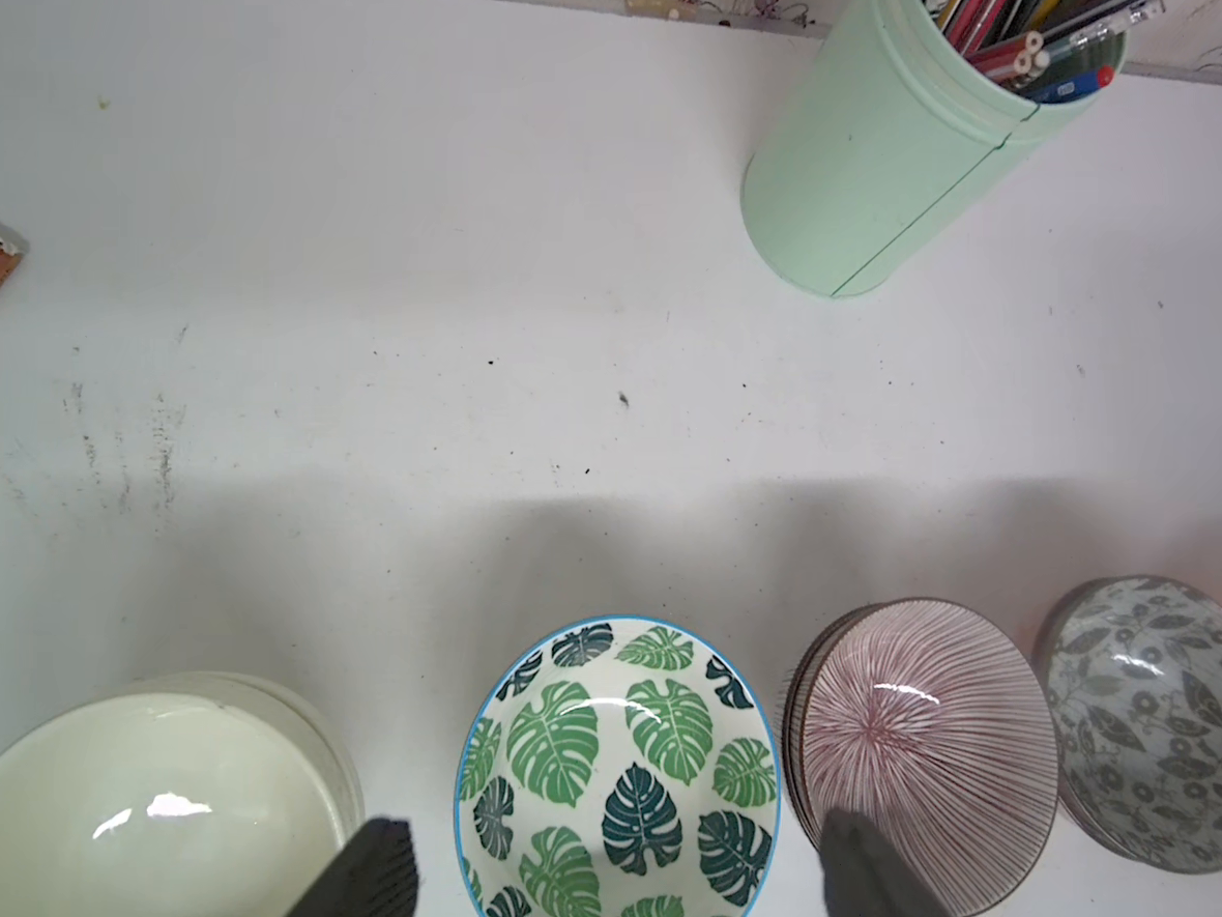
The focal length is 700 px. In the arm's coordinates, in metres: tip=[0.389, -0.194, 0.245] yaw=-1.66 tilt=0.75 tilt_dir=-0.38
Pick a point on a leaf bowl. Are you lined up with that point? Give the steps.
Leaf bowl: at (616, 782)
Where the gripper would land, going straight down: (504, 714)
Offset right in the picture ~ 0.052 m
Offset up in the picture ~ -0.030 m
Picture right, in the arm's axes = (cos(yaw), sin(yaw)) = (cos(-1.66), sin(-1.66)) = (-0.089, -0.996)
Picture up, in the arm's axes = (-sin(yaw), cos(yaw)) = (0.996, -0.089)
Move = offset right * picture right + offset up * picture up = 0.052 * (-0.089, -0.996) + (-0.030) * (0.996, -0.089) = (-0.035, -0.049) m
Target = tip + move = (0.389, -0.194) + (-0.035, -0.049) = (0.354, -0.243) m
Distance to move = sqrt((-0.035)**2 + (-0.049)**2) = 0.060 m
Lined up (within 0.02 m)? 0.060 >= 0.02, so no
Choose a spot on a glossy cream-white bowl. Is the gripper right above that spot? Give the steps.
Glossy cream-white bowl: at (140, 838)
Where the gripper would land, going straight down: (504, 714)
Offset right in the picture ~ -0.121 m
Offset up in the picture ~ -0.036 m
Picture right, in the arm's axes = (cos(yaw), sin(yaw)) = (cos(-1.66), sin(-1.66)) = (-0.089, -0.996)
Picture up, in the arm's axes = (-sin(yaw), cos(yaw)) = (0.996, -0.089)
Move = offset right * picture right + offset up * picture up = -0.121 * (-0.089, -0.996) + (-0.036) * (0.996, -0.089) = (-0.025, 0.124) m
Target = tip + move = (0.389, -0.194) + (-0.025, 0.124) = (0.364, -0.070) m
Distance to move = sqrt((-0.025)**2 + 0.124**2) = 0.126 m
Lined up (within 0.02 m)? 0.126 >= 0.02, so no
